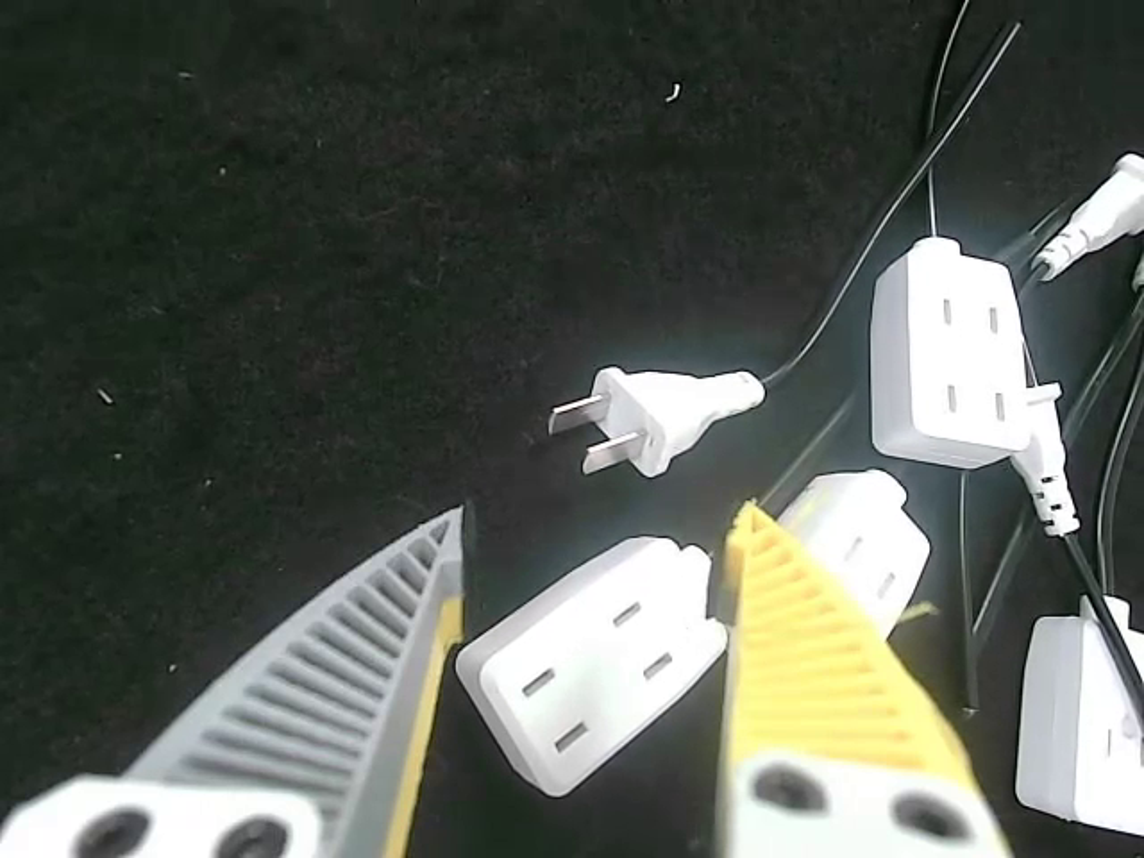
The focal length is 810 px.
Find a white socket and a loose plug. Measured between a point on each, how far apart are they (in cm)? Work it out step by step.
White socket: at (592, 689), depth ≈ 14.6 cm
Loose plug: at (651, 408), depth ≈ 15.9 cm
Gap in the image plane ≈ 5.2 cm
Depth gap = 15.9 − 14.6 = 1.3 cm
Total distance = √(gap in the image plane² + depth gap²) = √(5.2² + 1.3²) = 5.4 cm
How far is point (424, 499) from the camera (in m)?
0.158
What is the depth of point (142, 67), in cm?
14.8
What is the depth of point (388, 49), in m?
0.163
